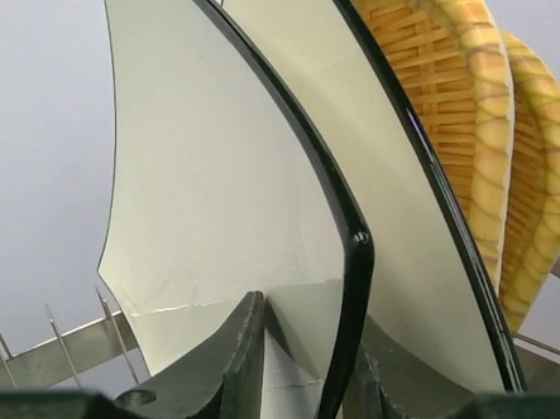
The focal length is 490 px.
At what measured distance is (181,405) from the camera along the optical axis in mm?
68

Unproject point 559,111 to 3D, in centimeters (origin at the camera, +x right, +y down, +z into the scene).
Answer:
(9.0, -3.2, 15.4)

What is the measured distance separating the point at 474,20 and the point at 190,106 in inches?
3.88

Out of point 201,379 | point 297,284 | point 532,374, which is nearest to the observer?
point 201,379

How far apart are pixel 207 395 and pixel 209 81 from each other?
0.377 feet

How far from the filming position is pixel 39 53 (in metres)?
0.392

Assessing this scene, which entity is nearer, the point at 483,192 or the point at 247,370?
the point at 247,370

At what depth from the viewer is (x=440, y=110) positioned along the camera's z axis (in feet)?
0.530

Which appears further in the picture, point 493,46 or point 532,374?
point 532,374

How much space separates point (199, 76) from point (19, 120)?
28.7 centimetres

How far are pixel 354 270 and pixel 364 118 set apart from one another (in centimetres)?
6.1

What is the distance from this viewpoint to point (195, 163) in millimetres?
188

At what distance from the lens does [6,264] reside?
42.1 centimetres

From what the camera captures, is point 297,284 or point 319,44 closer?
point 297,284

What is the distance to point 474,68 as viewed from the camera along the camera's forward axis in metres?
0.138

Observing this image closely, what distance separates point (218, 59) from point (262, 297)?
0.073 metres

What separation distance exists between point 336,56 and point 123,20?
117 mm

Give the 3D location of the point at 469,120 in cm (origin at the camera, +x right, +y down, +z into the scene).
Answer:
(5.7, -2.7, 14.6)

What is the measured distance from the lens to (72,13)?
1.282 ft

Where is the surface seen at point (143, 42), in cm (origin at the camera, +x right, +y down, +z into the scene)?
(-5.6, -6.8, 21.1)

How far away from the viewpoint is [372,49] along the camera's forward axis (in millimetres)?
141

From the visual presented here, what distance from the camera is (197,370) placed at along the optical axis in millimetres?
87

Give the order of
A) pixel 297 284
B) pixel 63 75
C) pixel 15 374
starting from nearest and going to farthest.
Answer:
pixel 297 284, pixel 15 374, pixel 63 75
